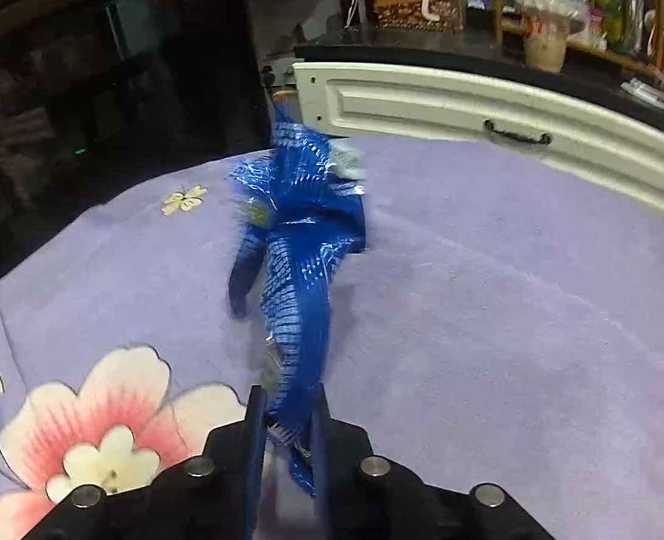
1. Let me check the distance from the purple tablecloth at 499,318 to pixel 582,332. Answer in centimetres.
That's roughly 5.1 centimetres.
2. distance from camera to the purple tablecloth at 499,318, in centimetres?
I'd estimate 17.6 centimetres.
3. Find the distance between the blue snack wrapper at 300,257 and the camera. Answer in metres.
Depth: 0.110 metres.
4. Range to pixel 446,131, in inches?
22.7 inches, roughly.
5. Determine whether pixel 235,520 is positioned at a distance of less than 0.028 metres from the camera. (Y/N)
N
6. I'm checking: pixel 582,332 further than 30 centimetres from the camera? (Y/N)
N
